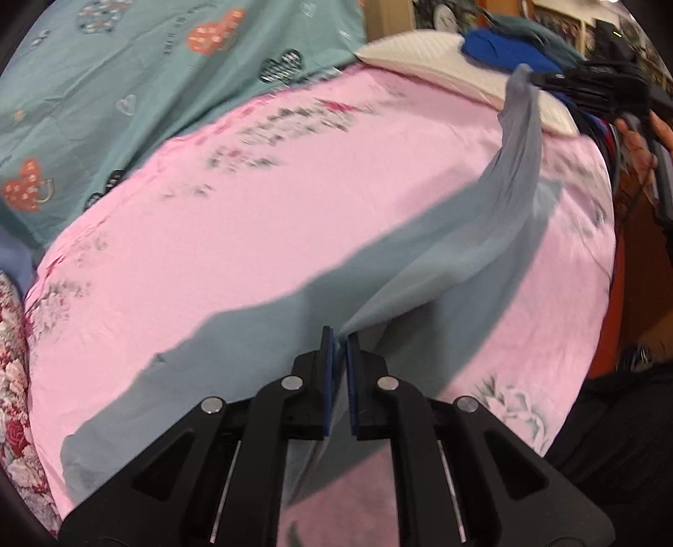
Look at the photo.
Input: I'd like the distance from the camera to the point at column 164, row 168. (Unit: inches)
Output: Maybe 16.6 inches.
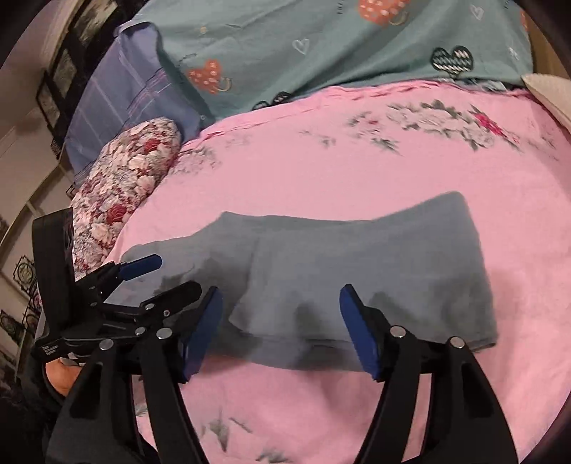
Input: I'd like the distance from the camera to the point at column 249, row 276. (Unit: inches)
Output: Maybe 8.9 inches.
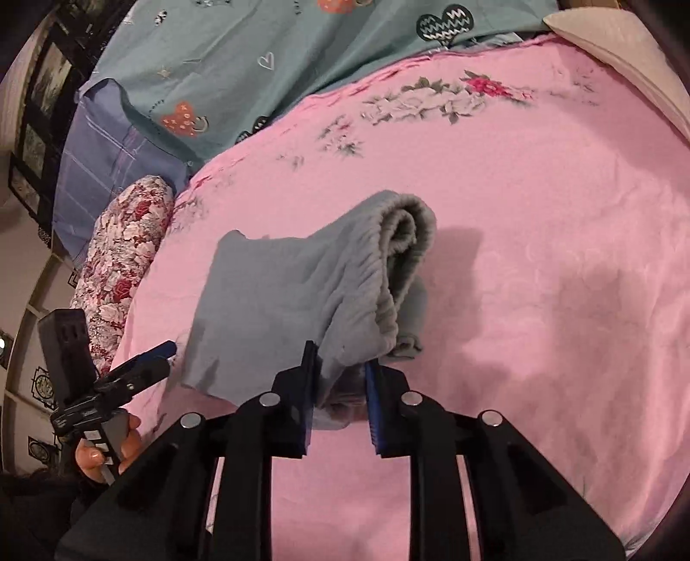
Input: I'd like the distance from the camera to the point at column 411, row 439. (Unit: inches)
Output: Maybe 2.5 inches.
